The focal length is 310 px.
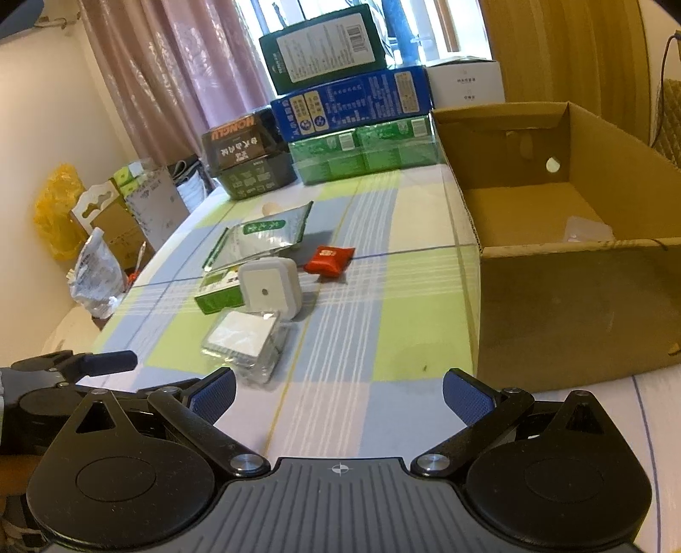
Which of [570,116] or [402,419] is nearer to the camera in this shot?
[402,419]

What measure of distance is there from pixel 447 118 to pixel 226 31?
4.829 feet

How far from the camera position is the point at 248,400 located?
272 millimetres

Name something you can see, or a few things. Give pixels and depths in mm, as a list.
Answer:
- sachet (328,259): 368 mm
- carton (574,306): 135 mm
- green box (219,289): 374 mm
- plug (270,293): 331 mm
- packet (244,340): 280 mm

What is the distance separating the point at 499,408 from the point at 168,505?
0.268ft

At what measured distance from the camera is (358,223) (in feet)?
1.472

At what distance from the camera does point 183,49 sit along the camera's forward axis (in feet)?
3.763

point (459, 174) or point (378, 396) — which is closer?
point (378, 396)

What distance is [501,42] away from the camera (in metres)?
0.469

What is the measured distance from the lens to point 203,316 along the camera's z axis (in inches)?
15.51

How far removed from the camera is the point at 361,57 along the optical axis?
419 mm

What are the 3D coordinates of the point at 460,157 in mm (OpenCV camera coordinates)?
(172, -194, 398)

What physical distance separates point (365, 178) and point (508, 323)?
1.553 ft

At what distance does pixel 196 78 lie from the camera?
1.270m

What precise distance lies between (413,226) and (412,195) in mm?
87

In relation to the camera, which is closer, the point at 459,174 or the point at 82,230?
the point at 459,174

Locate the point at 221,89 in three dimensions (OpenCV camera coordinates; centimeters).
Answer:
(-61.6, -107.9, 134.7)

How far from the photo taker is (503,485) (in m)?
0.046
